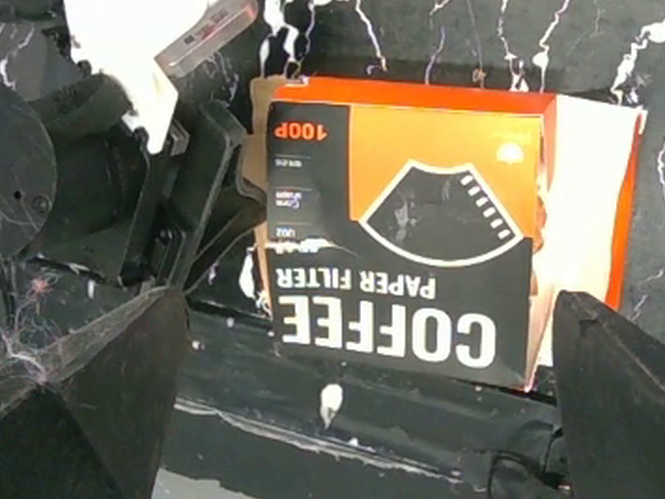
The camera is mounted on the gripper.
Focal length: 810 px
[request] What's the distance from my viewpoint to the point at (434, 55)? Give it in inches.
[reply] 15.9 in
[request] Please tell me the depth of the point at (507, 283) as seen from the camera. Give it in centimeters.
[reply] 37.1 cm
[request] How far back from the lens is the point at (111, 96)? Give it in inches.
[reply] 11.7 in
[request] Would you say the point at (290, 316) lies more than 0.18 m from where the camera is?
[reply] Yes
